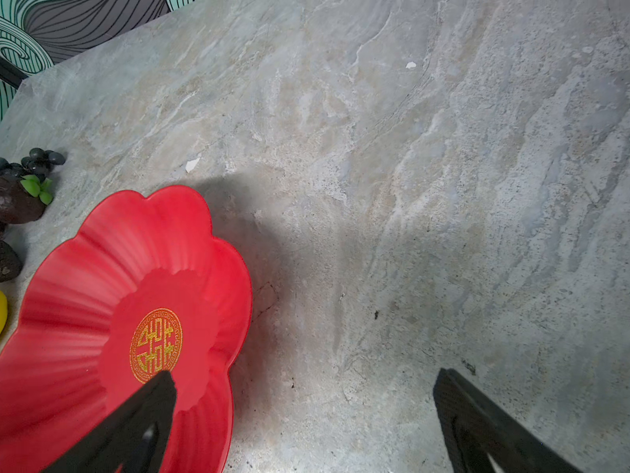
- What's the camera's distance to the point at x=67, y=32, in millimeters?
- The camera is 502 millimeters from the point at x=67, y=32.
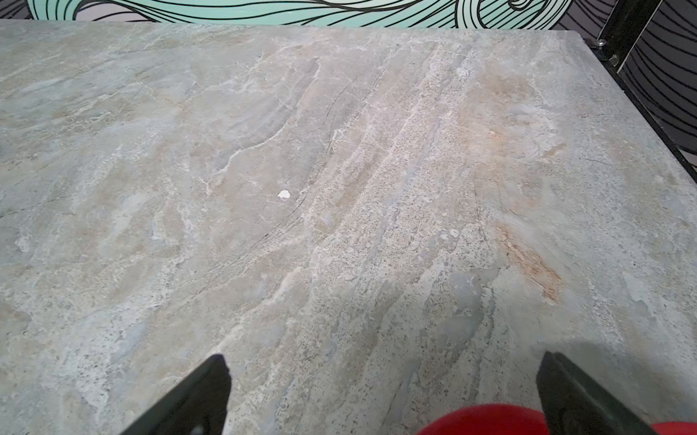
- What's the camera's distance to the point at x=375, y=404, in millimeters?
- The camera is 158 millimeters from the point at x=375, y=404.
